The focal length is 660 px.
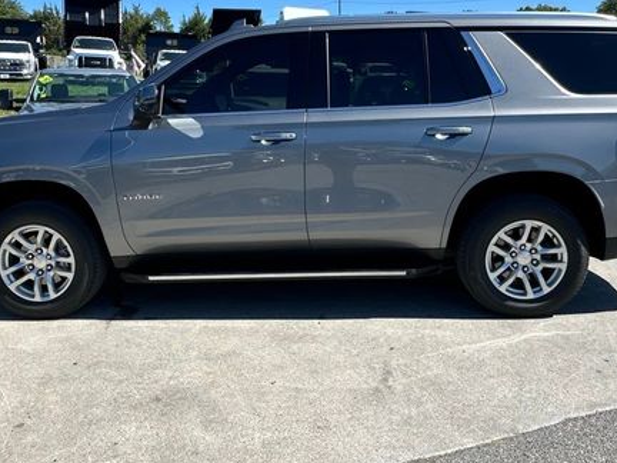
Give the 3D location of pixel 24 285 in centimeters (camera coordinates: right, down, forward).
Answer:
(-194, 36, 451)

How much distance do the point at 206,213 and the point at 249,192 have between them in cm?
32

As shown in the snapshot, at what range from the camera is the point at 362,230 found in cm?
437

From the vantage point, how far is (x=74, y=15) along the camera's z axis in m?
25.8

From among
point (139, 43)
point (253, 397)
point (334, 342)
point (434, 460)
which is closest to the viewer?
point (434, 460)

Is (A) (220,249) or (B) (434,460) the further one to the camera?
(A) (220,249)

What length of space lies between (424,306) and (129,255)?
211 centimetres

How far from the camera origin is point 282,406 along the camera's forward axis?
3408 millimetres

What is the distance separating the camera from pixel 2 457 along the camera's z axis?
298 cm

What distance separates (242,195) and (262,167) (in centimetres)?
22

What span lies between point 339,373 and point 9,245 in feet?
7.87

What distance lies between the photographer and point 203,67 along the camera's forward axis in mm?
4366

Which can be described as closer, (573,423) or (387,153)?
(573,423)

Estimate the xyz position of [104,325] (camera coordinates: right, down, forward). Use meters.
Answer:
(-1.38, 0.63, 4.49)

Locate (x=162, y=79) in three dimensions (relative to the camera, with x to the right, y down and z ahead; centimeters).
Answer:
(-97, -101, 432)

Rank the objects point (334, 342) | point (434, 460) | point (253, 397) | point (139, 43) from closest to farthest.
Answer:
point (434, 460)
point (253, 397)
point (334, 342)
point (139, 43)

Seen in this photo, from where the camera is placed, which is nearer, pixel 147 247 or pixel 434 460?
pixel 434 460

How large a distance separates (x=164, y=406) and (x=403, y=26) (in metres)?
2.86

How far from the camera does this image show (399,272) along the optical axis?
4.39 m

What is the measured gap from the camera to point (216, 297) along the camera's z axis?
4.96 metres

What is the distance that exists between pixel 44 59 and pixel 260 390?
90.9 feet

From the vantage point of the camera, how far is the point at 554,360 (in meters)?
3.92

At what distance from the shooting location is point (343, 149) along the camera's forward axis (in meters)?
4.22
